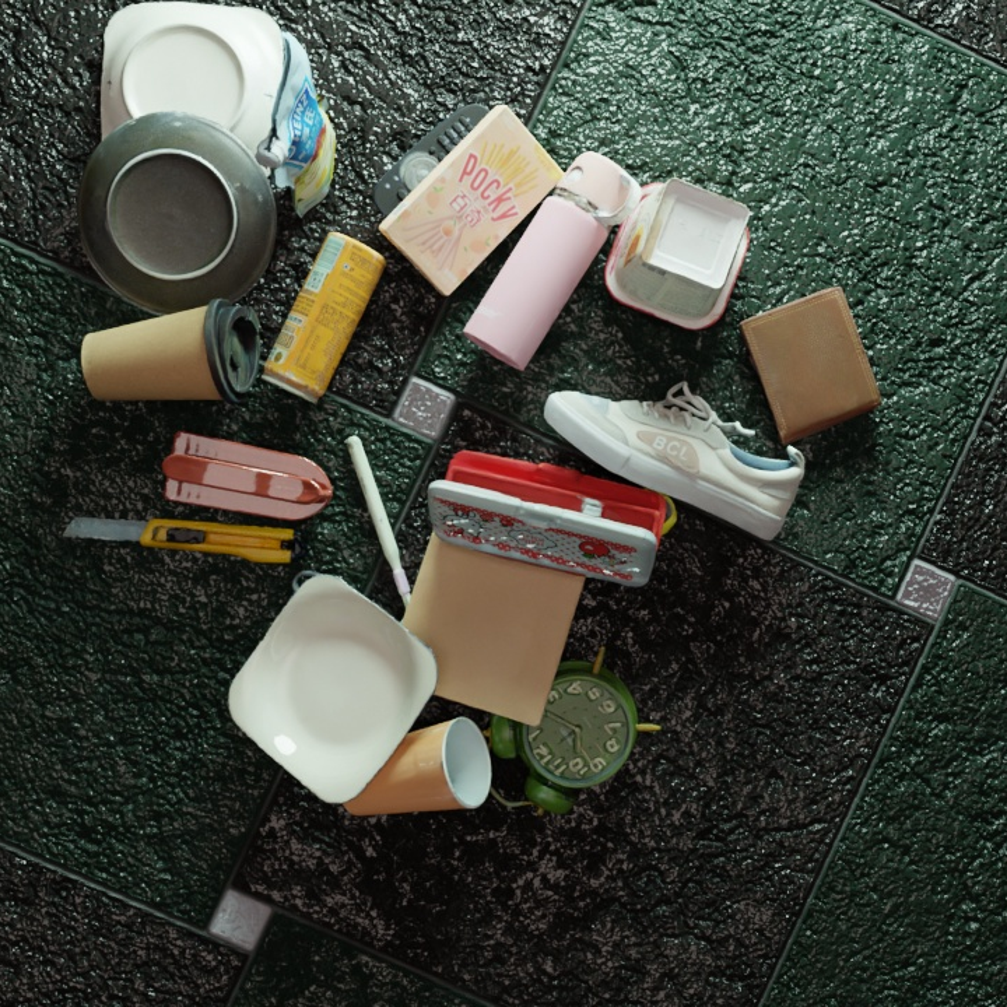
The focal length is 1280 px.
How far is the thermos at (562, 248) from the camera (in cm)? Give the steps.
Edges: (615, 161), (488, 352)
Physical size across the view: about 20.4 cm
Apparent size = sqrt((615 - 488)^2 + (352 - 161)^2) = 229 px
Depth = focal length * physical size / apparent size = 1280 * 20.4 / 229 = 114.0 cm
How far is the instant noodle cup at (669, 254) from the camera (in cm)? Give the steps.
Edges: (703, 188), (653, 317)
Physical size across the view: about 12.1 cm
Apparent size = sqrt((703 - 653)^2 + (317 - 188)^2) = 138 px
Depth = focal length * physical size / apparent size = 1280 * 12.1 / 138 = 112.2 cm
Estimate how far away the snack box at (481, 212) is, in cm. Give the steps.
Edges: (534, 136), (410, 262)
Physical size across the view: about 15.8 cm
Apparent size = sqrt((534 - 410)^2 + (262 - 136)^2) = 177 px
Depth = focal length * physical size / apparent size = 1280 * 15.8 / 177 = 114.3 cm
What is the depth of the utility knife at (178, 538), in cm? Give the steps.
Edges: (65, 527), (293, 547)
Physical size across the view: about 20.7 cm
Apparent size = sqrt((293 - 65)^2 + (547 - 527)^2) = 229 px
Depth = focal length * physical size / apparent size = 1280 * 20.7 / 229 = 115.7 cm
